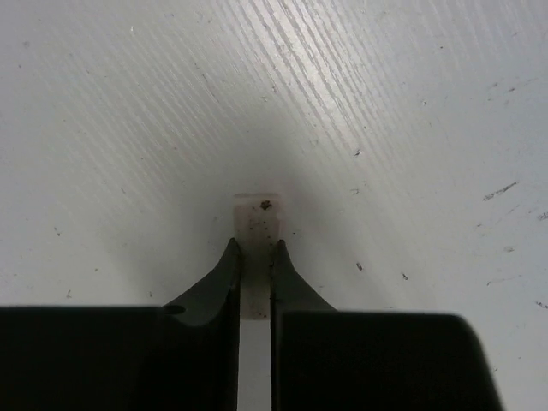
The camera is separated from the surface at [500, 171] by 14.2 cm.
Between the surface at [12, 296] and the surface at [192, 81], the lens is nearest to the surface at [192, 81].
The 3D distance between the surface at [500, 171] and the small white eraser at [257, 214] comes to 10.5 cm.
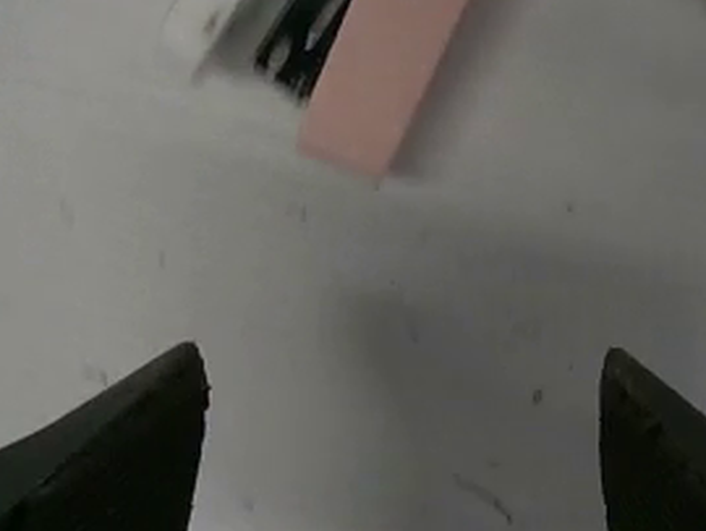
The camera is separated from the surface at [160, 445] by 13.0 cm.
Between the surface at [396, 422] and the surface at [652, 459], the lens is nearest to the surface at [652, 459].
The 3D distance between the surface at [126, 503] and the surface at [291, 22] comes to 7.6 cm.
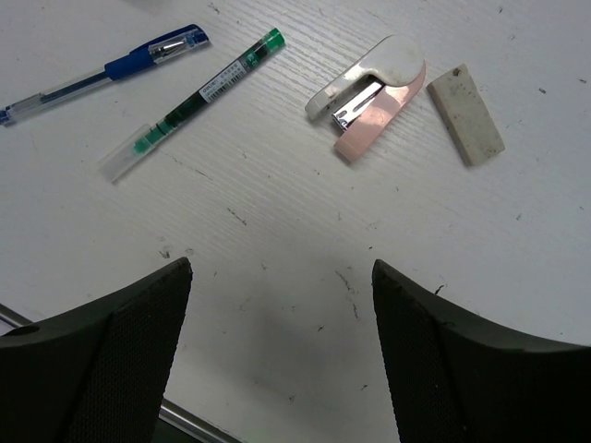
The camera is separated from the surface at [553, 48] by 20.2 cm.
Between the surface at [429, 355] and the surface at [284, 127], the lens is nearest to the surface at [429, 355].
The 3D distance between the surface at [502, 110] and the surface at [553, 48] comes to 4.2 cm.
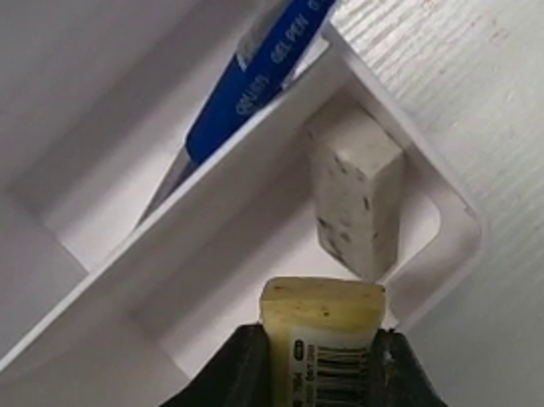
The camera is separated from the small white eraser at [354, 189] by 17.8 cm.
Between the blue pen at [269, 53] and the surface at [454, 373], the lens is nearest to the blue pen at [269, 53].
The 3D distance between the surface at [149, 73] and the surface at [454, 301] comes to 10.9 cm.
